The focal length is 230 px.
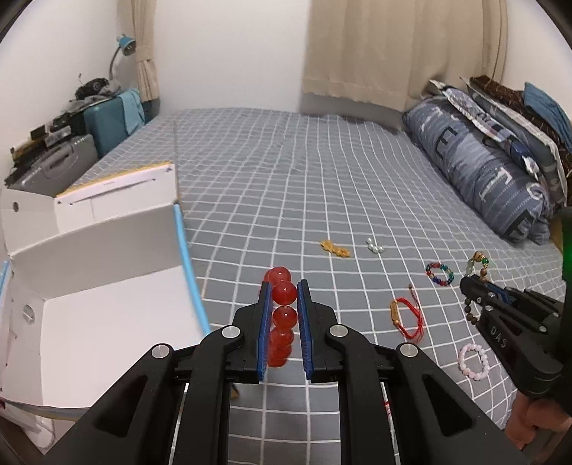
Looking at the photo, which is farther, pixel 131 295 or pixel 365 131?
pixel 365 131

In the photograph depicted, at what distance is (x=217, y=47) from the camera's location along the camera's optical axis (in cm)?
85.8

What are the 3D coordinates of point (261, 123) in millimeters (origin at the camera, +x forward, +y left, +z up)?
(978, 113, 510)

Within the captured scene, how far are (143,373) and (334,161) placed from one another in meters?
0.81

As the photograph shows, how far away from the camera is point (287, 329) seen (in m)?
0.12

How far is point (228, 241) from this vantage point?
406mm

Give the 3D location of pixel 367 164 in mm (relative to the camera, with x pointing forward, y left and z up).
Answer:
(791, -306, 256)

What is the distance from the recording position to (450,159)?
0.71m

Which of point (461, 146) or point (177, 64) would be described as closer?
point (461, 146)

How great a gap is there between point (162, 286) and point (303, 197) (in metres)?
0.38

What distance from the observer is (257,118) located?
1.00 m

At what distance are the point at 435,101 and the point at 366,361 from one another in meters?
1.29

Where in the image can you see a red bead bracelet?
[283,316]

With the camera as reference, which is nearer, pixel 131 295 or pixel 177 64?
pixel 131 295

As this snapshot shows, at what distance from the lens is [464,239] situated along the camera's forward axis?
1.528 ft

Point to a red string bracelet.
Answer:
[406, 314]

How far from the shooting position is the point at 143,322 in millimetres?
259

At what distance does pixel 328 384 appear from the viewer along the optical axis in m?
0.23

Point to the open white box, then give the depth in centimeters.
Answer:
(99, 325), 23.3 centimeters

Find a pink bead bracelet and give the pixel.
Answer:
[474,361]

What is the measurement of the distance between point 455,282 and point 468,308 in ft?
0.85
